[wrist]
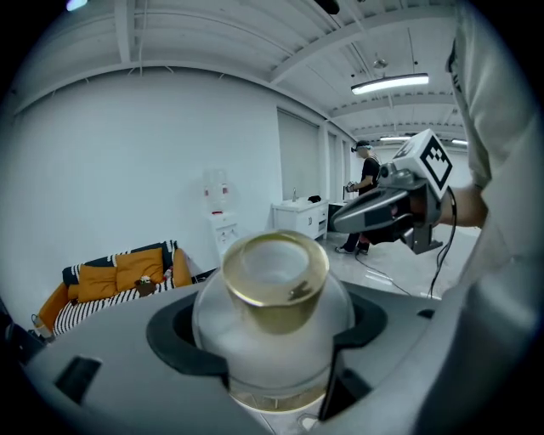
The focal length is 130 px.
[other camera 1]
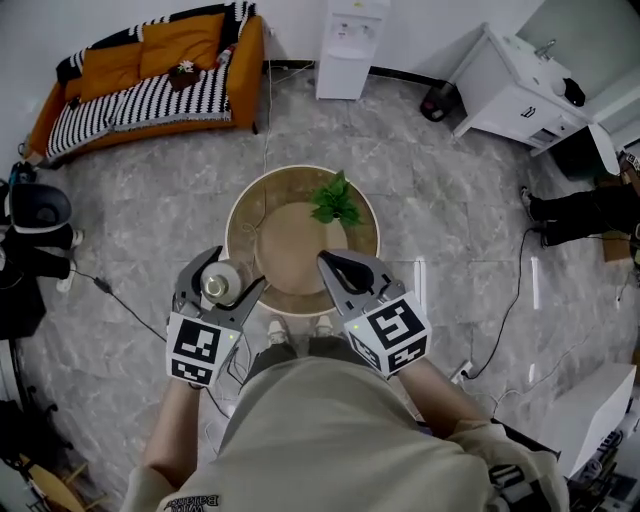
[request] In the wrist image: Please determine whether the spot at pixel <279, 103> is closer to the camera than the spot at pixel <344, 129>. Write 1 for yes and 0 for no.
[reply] 1
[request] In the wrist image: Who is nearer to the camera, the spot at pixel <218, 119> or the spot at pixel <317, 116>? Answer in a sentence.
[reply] Checking the spot at pixel <218, 119> against the spot at pixel <317, 116>, the one with less depth is the spot at pixel <218, 119>.
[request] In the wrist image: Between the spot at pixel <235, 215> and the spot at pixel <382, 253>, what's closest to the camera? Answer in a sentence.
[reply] Checking the spot at pixel <235, 215> against the spot at pixel <382, 253>, the one with less depth is the spot at pixel <235, 215>.
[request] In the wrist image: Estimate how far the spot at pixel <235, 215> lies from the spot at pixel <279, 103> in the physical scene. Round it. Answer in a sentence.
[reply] As the crow flies, the spot at pixel <279, 103> to the spot at pixel <235, 215> is 2.2 m.
